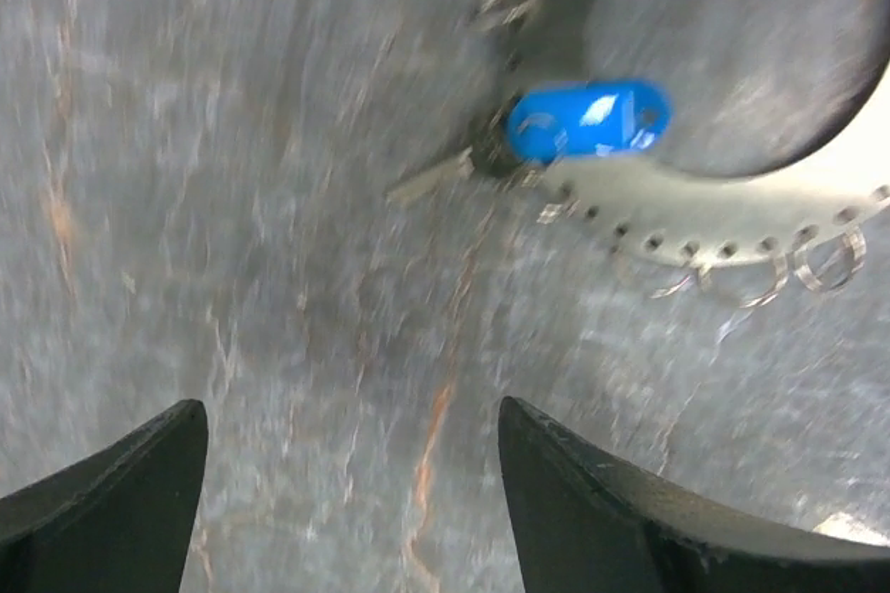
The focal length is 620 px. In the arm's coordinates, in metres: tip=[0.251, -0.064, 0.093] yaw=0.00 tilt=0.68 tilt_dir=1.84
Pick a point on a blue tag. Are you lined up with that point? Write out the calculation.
Blue tag: at (596, 118)
Where the gripper would land if it went straight down: (400, 330)
Error right in the picture: about 0.063 m
Error up in the picture: about 0.073 m
Picture right, in the arm's axes = (cos(yaw), sin(yaw)) = (cos(0.00), sin(0.00)) = (1.000, 0.000)
Picture up, in the arm's axes = (-sin(yaw), cos(yaw)) = (0.000, 1.000)
Move = error right * picture right + error up * picture up = 0.063 * (1.000, 0.000) + 0.073 * (0.000, 1.000) = (0.063, 0.073) m
New position = tip + move = (0.251, -0.064) + (0.063, 0.073) = (0.314, 0.009) m
Length of the move = sqrt(0.063^2 + 0.073^2) = 0.096 m
Lined up (within 0.02 m)? 0.096 >= 0.02, so no
